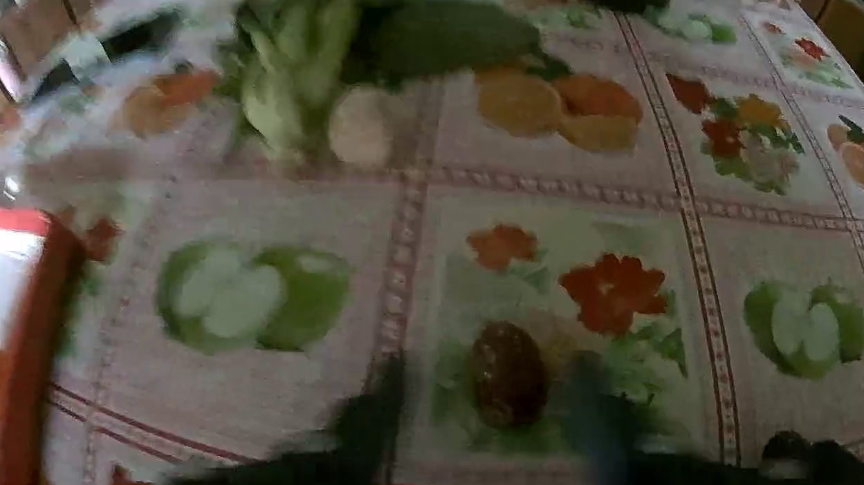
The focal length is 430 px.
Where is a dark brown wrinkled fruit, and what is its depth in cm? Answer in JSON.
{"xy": [506, 366], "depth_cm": 11.6}
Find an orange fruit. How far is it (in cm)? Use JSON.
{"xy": [521, 104], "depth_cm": 19.8}
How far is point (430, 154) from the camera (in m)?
0.176
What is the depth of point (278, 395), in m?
0.120
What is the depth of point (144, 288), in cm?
13.2
